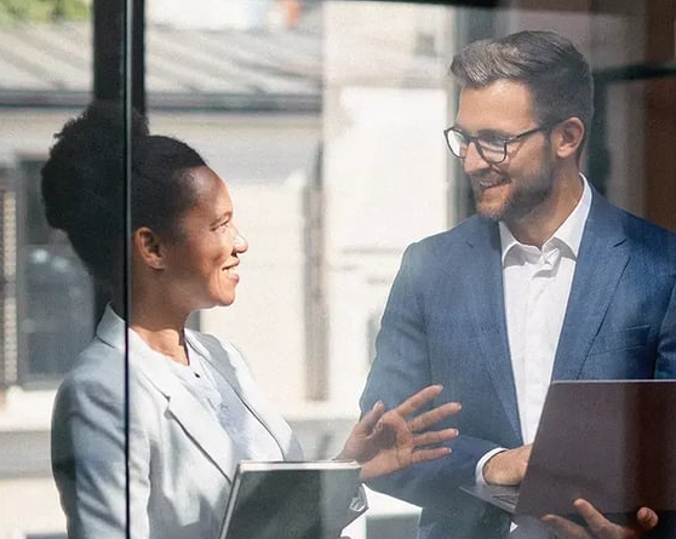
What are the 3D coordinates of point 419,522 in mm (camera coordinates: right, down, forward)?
(191, 592, 3244)

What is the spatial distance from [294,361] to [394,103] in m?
0.62

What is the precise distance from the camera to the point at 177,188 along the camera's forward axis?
123 inches

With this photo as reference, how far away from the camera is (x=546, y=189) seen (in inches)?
127

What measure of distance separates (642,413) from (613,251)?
40 cm

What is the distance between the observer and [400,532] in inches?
127

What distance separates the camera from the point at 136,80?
10.2 feet

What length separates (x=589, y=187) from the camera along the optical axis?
3231 millimetres

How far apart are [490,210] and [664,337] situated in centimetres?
52

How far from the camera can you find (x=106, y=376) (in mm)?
3142

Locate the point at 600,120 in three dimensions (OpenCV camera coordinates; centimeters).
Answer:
(61, -35, 322)

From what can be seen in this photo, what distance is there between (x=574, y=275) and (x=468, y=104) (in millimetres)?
472

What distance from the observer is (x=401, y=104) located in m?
3.14

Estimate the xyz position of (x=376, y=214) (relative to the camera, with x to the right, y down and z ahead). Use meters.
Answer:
(0.09, -0.12, 3.14)

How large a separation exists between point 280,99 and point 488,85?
484 millimetres

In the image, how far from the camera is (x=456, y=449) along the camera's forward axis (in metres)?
3.23

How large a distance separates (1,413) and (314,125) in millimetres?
966

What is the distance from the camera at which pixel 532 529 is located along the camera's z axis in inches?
130
